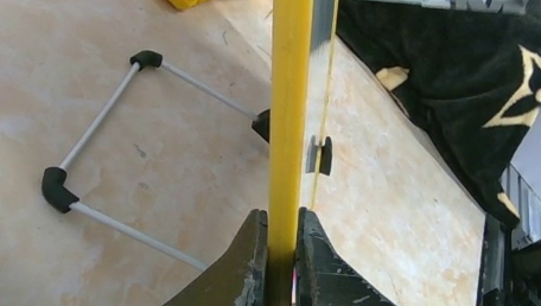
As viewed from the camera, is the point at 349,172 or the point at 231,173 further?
the point at 349,172

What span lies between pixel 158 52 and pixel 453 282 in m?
0.36

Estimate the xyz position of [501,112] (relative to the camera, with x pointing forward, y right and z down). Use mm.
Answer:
(634, 289, -51)

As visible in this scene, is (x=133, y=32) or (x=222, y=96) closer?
(x=133, y=32)

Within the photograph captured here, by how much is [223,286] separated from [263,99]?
0.37 meters

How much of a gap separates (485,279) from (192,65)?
402 mm

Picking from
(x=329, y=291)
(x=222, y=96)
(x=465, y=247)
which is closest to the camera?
(x=329, y=291)

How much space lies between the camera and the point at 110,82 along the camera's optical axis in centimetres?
33.8

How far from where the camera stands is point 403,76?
0.68 metres

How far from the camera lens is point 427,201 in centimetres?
57.6

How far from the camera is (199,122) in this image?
1.238 ft

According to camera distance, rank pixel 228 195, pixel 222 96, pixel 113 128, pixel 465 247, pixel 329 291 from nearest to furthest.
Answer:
pixel 329 291 < pixel 113 128 < pixel 228 195 < pixel 222 96 < pixel 465 247

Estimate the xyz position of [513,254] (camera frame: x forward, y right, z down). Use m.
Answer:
(0.627, 0.301, 0.126)

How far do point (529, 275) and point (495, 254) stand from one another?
45mm

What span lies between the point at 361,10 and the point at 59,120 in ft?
1.55

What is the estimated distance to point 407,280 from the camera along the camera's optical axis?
453mm

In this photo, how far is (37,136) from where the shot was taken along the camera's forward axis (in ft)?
0.91

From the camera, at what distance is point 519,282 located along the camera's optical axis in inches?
23.35

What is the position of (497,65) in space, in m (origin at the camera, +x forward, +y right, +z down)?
(0.621, 0.278, -0.107)

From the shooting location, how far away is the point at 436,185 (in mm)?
614

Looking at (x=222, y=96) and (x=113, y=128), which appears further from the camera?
(x=222, y=96)

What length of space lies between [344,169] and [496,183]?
0.988 ft

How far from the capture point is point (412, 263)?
47.3cm
